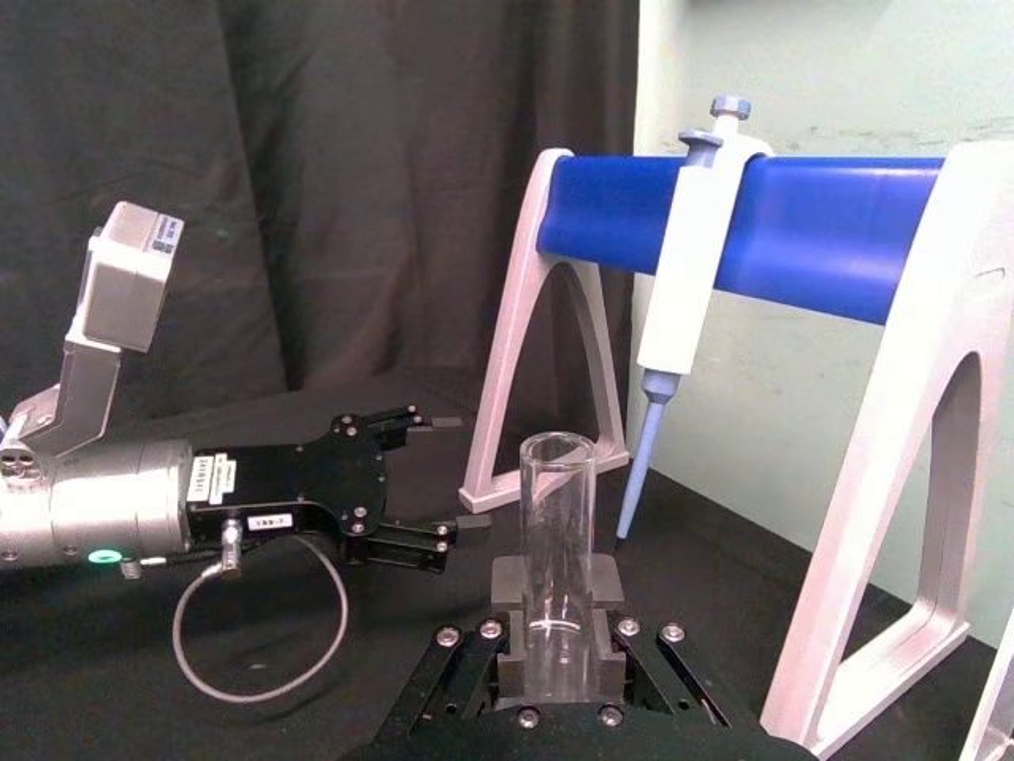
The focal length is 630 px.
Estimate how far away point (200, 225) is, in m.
0.639
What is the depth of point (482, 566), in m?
0.446
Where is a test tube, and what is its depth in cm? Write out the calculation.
Pixel: (550, 451)
Edges: (525, 567), (590, 566)
Span in the image = sqrt((590 - 525)**2 + (567 - 566)**2) = 65 px
True span ~ 1.5 cm
Distance from the camera = focal length * true span / span in the image = 630 * 1.5 / 65 = 14.5 cm
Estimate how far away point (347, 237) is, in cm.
74.0
